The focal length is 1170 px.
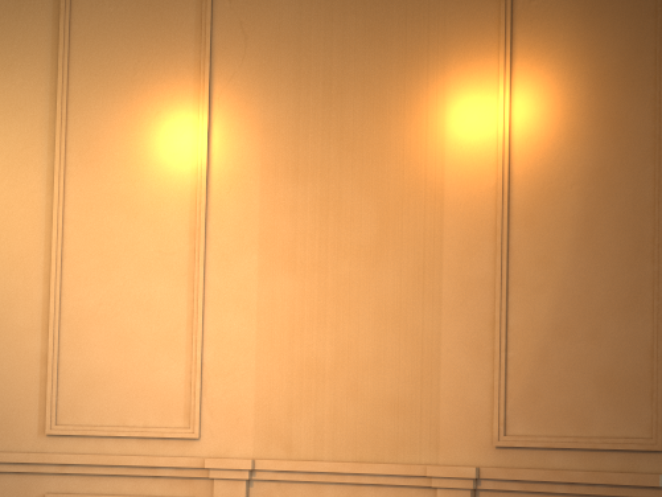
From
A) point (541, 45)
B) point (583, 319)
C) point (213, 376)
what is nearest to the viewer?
point (583, 319)

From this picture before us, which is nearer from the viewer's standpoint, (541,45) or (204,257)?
(541,45)

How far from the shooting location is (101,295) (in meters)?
5.30

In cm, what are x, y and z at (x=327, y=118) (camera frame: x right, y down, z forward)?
(-2, -57, 525)

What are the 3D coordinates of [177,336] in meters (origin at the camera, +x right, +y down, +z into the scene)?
(-0.69, 0.39, 5.24)

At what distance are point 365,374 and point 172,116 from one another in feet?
4.89

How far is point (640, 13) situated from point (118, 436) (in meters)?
2.79

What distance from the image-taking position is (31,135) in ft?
17.7

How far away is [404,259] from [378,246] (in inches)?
5.4

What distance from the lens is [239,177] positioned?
531 cm

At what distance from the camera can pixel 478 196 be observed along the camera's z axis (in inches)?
193

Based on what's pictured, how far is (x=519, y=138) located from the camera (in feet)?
15.9

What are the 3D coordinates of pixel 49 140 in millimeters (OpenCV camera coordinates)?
(-1293, -493, 5408)

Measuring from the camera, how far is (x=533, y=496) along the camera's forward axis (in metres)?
4.57

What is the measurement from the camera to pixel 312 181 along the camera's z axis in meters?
5.22

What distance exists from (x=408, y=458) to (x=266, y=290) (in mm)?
985

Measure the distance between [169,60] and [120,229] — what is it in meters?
0.81

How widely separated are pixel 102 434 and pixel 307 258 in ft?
3.97

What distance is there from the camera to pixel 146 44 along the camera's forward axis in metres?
5.48

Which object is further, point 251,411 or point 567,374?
point 251,411

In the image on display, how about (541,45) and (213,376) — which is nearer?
(541,45)

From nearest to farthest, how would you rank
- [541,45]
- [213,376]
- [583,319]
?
[583,319] → [541,45] → [213,376]

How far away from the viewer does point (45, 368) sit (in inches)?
206
